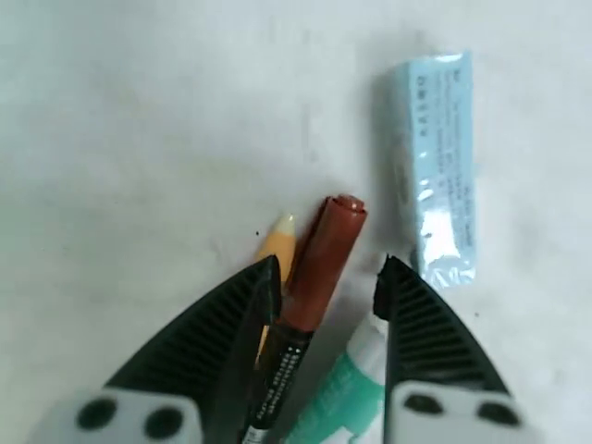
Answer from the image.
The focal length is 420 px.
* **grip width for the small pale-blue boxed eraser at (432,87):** 2.3 centimeters
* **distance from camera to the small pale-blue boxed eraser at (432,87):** 12.4 centimeters
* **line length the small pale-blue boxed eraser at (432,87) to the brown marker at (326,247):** 5.9 centimeters
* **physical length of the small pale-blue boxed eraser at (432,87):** 7.2 centimeters
